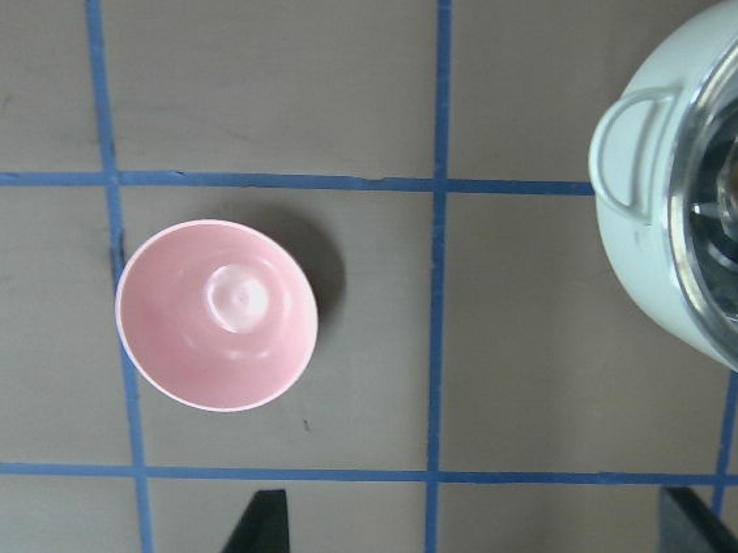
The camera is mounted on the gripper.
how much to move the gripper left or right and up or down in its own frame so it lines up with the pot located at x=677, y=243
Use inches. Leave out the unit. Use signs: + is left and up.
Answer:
(-5.0, 2.4)
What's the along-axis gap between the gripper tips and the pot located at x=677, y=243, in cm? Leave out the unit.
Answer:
17.6
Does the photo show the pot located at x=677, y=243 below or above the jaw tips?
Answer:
above
